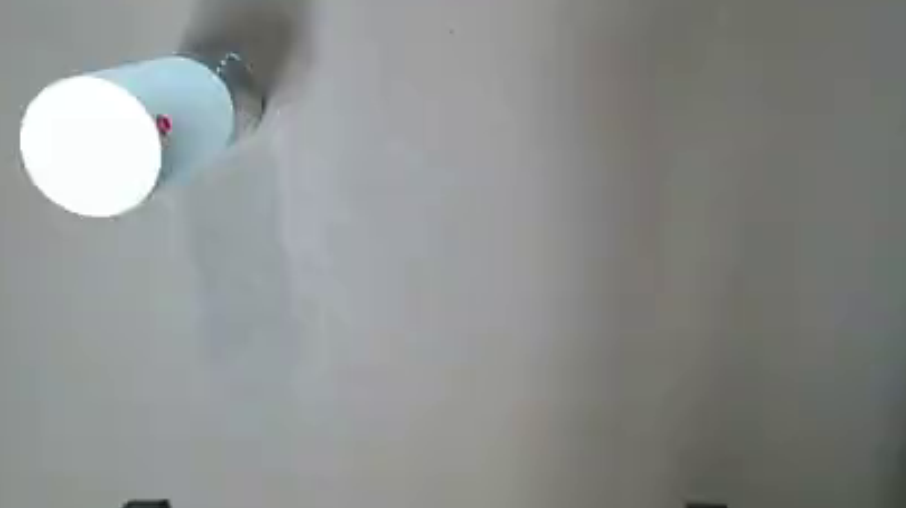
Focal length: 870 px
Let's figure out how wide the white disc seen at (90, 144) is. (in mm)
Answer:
58 mm.
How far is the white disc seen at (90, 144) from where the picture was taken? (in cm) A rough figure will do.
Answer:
36 cm.
